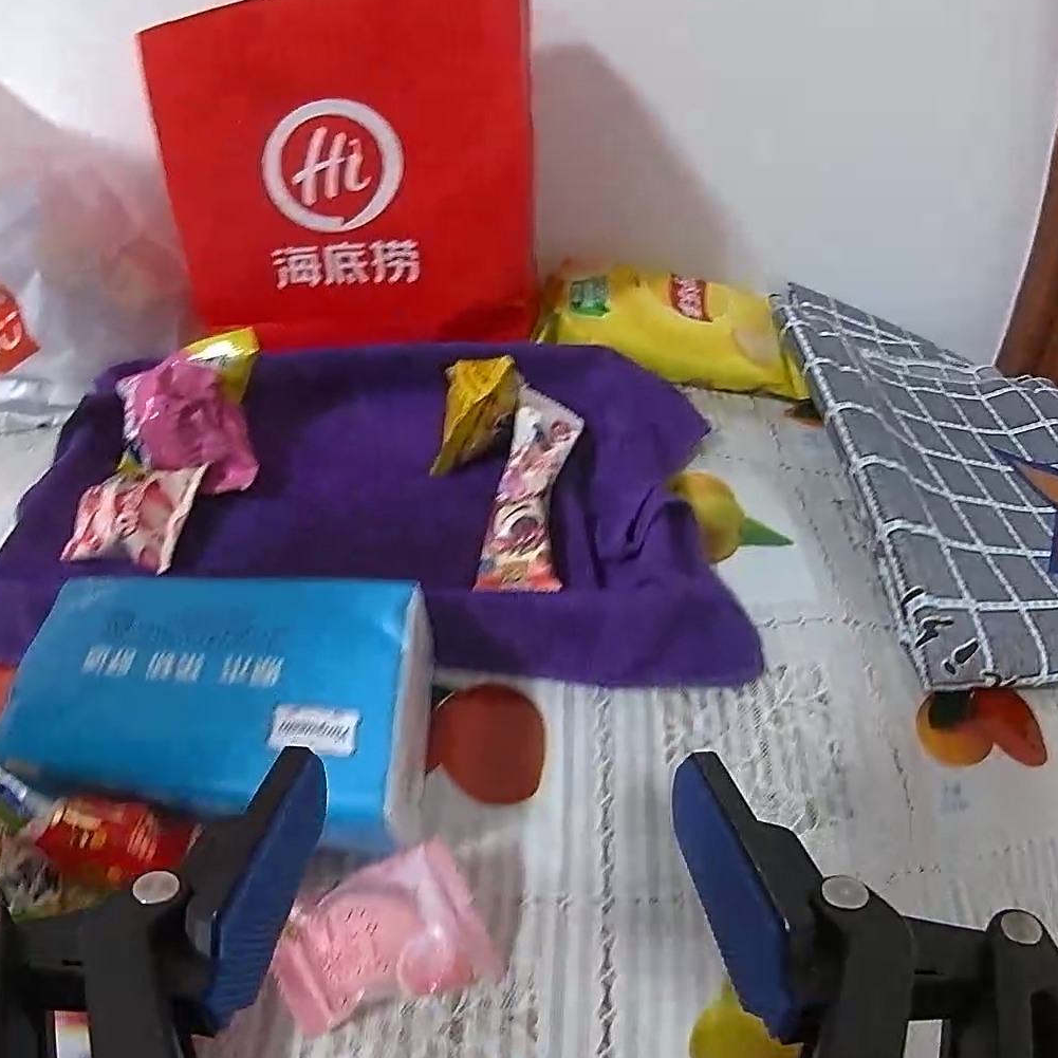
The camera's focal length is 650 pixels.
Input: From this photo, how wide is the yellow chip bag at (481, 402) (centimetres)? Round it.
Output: 3 centimetres.
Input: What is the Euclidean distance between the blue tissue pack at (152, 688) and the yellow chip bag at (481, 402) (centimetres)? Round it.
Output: 20 centimetres.
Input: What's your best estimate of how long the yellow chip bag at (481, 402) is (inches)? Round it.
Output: 2 inches.
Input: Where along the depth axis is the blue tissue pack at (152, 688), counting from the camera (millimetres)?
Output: 190 millimetres.
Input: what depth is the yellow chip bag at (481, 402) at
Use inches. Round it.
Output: 12 inches.
